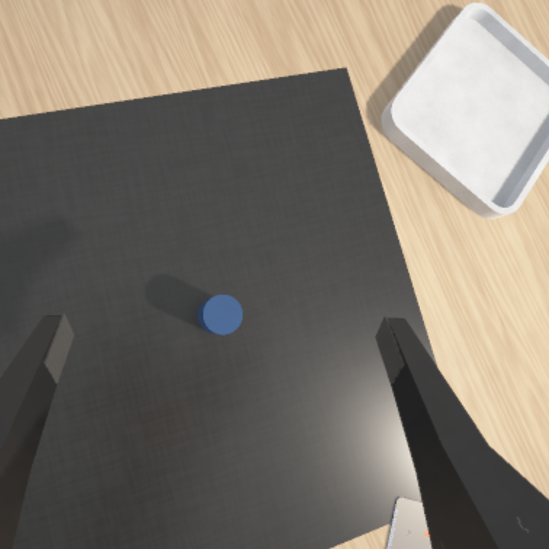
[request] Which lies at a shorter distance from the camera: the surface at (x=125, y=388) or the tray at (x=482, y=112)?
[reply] The surface at (x=125, y=388).
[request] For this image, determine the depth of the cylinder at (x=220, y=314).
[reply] Roughly 20.0cm.
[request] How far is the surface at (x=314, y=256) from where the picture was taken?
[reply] Roughly 25.2cm.
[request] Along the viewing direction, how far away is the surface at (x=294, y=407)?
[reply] Roughly 23.5cm.
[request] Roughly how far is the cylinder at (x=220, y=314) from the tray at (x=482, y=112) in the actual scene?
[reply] Roughly 24.3cm.
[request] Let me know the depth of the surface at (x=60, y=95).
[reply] Roughly 22.1cm.
